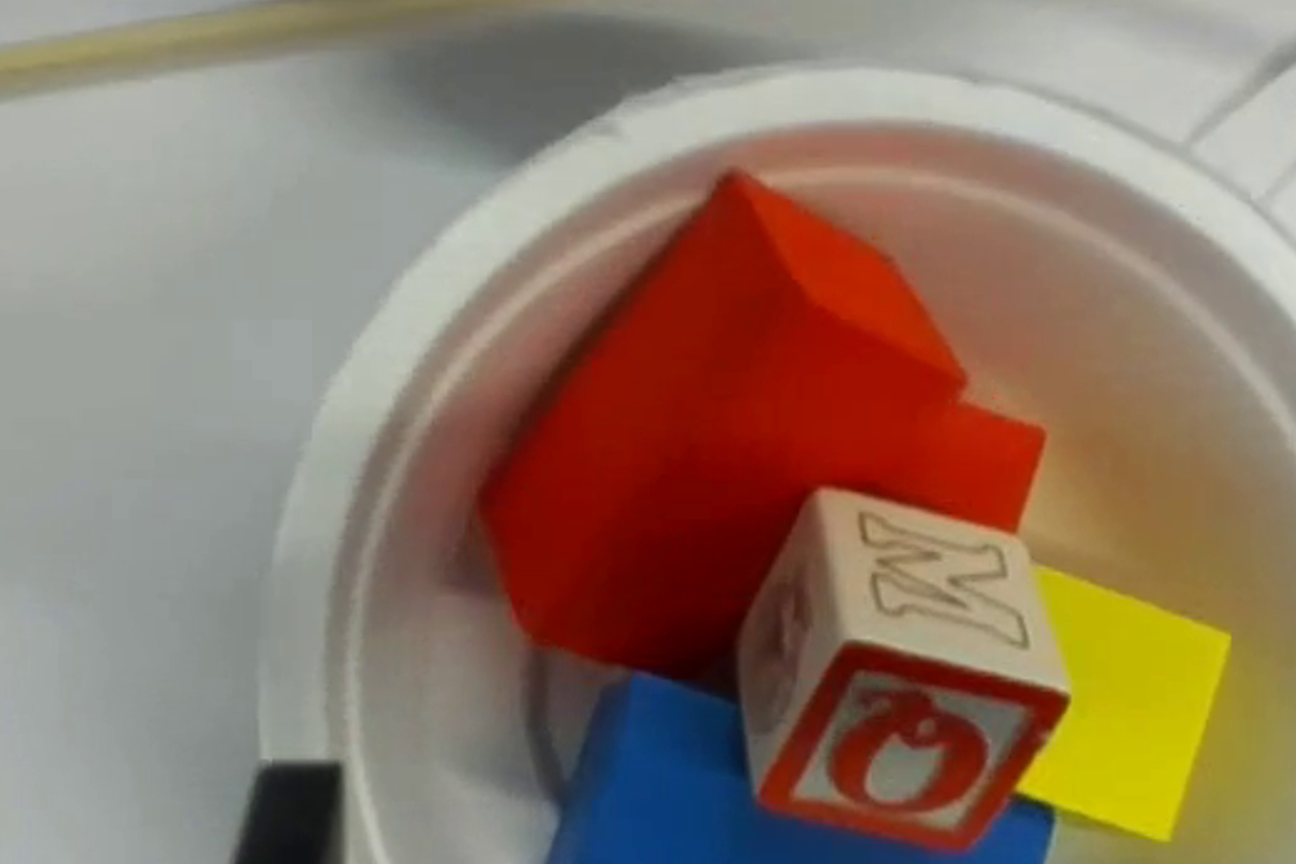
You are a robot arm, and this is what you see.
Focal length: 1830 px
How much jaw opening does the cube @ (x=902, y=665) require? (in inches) 1.7 in
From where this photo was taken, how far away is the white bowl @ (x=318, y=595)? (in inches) 8.4 in
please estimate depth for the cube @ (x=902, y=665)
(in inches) 8.4 in
